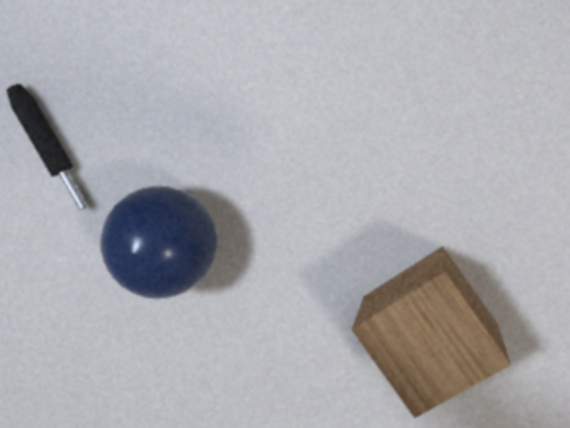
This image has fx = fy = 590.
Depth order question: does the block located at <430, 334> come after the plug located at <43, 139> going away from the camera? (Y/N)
N.
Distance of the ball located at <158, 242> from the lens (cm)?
About 20.6 centimetres.
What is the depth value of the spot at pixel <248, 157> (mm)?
About 235 millimetres.
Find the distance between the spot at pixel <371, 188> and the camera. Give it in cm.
About 22.6 centimetres.
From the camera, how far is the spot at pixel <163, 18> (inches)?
About 9.2 inches.
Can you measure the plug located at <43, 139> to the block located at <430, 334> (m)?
About 0.170 metres.
